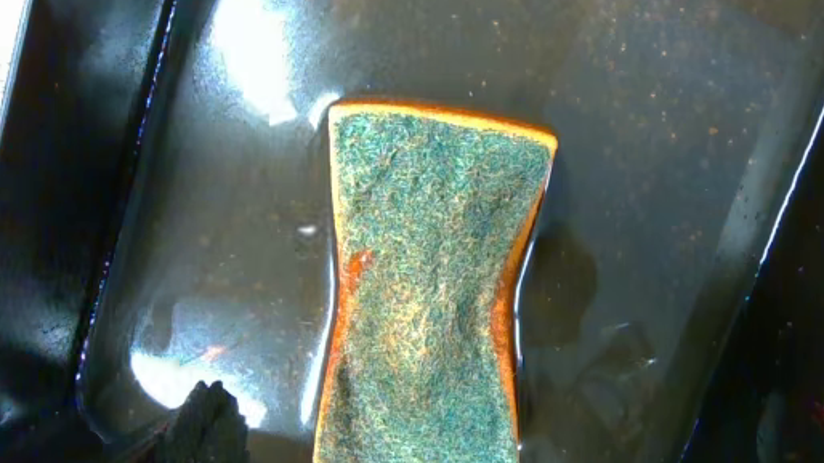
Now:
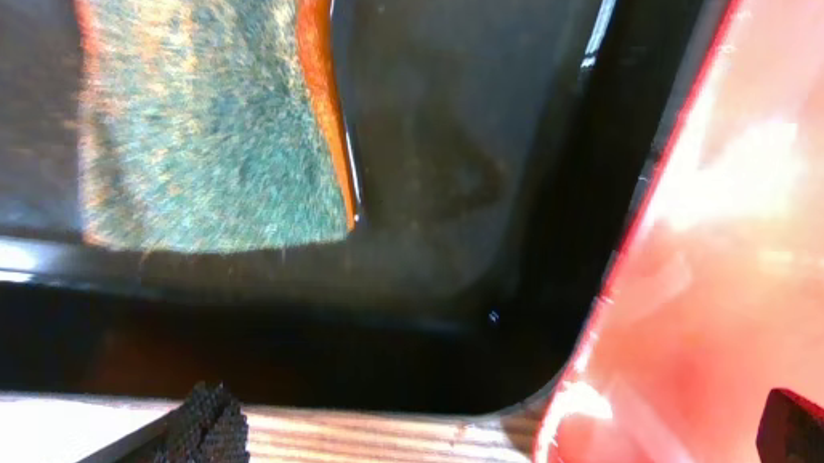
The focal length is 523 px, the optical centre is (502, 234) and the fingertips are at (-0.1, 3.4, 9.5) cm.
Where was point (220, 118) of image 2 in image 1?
[433, 387]
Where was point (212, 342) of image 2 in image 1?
out of view
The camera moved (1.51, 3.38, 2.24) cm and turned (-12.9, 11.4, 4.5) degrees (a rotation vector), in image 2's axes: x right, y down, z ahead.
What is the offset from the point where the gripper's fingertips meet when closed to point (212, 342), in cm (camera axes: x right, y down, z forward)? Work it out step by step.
In image 1: out of view, so can't triangulate
Estimated depth ≈ 13.8 cm
Right of the camera = (x - centre x) * depth / focal length = (212 - 502) * 13.8 / 523 = -7.7 cm
Down from the camera = (y - centre y) * depth / focal length = (342 - 234) * 13.8 / 523 = 2.8 cm
Offset = (right, down, depth) - fingertips = (-7.7, 2.8, 13.8) - (-0.1, 3.4, 9.5) = (-7.6, -0.6, 4.3) cm
Is that point where the fingertips would close? no
